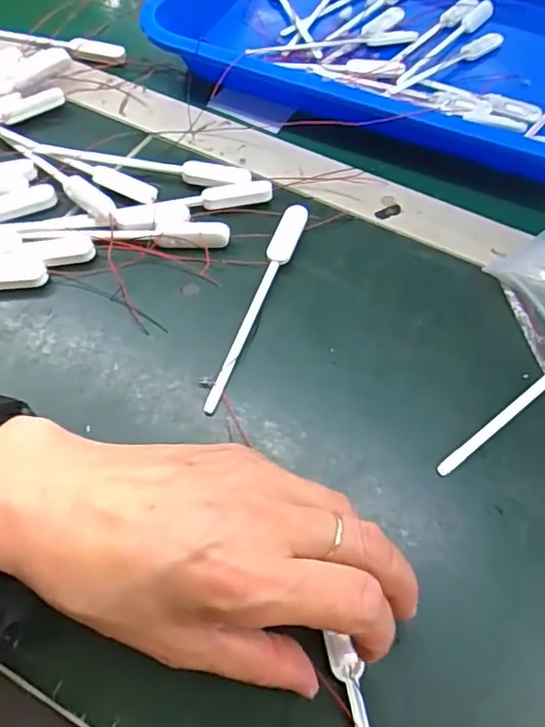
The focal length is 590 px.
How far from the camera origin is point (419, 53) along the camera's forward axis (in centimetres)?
45.1

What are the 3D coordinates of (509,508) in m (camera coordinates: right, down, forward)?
(0.114, 0.069, 0.284)

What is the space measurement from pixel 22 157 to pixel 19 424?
0.23 m

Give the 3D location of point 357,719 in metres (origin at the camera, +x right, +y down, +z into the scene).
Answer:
(0.034, 0.138, 0.239)

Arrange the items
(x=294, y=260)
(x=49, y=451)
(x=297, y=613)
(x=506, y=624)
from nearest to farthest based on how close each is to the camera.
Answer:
(x=297, y=613) < (x=49, y=451) < (x=506, y=624) < (x=294, y=260)

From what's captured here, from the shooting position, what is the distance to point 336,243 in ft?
1.19

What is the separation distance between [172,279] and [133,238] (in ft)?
0.12

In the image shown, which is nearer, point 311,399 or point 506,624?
point 506,624

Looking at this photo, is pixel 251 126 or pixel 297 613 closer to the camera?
pixel 297 613

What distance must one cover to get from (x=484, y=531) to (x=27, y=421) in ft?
0.69

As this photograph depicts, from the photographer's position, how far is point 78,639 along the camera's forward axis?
264mm

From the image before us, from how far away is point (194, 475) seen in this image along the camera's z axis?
21.9 cm

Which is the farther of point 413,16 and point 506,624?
point 413,16

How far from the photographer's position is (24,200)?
0.37 meters

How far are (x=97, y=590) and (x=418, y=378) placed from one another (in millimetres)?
194

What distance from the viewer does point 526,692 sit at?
25.1cm

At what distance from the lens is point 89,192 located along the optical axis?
1.193 feet

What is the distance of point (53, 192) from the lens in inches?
14.82

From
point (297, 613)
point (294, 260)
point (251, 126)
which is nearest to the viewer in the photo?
point (297, 613)

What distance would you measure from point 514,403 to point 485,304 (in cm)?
6.8

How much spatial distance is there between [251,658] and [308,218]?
0.25 m

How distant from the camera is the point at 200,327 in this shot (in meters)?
0.34

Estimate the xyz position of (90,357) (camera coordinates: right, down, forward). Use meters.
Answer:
(-0.101, -0.004, 0.332)
